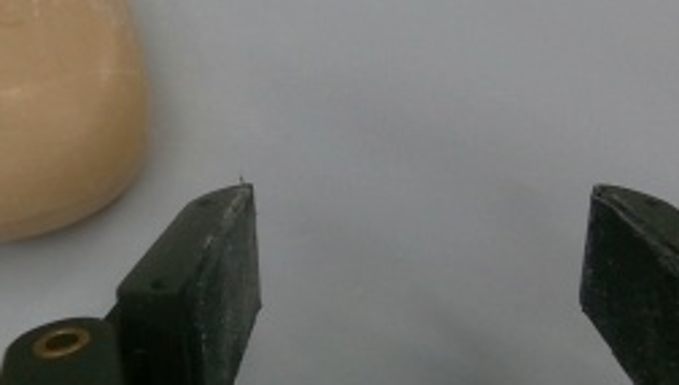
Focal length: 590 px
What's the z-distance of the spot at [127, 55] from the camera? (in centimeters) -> 12.8 centimeters
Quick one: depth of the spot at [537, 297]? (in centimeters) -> 13.2 centimeters
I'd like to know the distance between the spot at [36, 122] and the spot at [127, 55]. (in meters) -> 0.025 meters
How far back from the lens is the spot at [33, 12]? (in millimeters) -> 123 millimeters
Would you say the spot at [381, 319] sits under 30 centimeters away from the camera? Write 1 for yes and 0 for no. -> 1
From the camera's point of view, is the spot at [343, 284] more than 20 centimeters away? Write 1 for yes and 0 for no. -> 0
